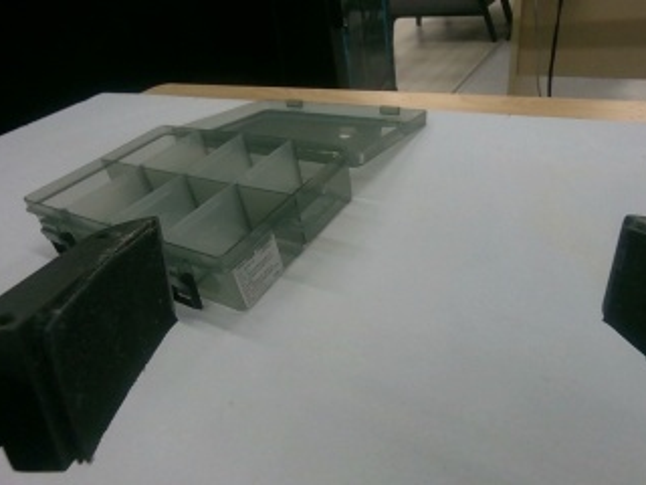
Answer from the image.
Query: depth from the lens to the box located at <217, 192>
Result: 278 millimeters
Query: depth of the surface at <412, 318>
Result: 218 millimeters
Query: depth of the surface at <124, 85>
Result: 1044 millimeters
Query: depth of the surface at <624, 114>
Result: 391 millimeters
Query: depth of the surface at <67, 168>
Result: 477 millimeters
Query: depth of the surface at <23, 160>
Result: 523 millimeters
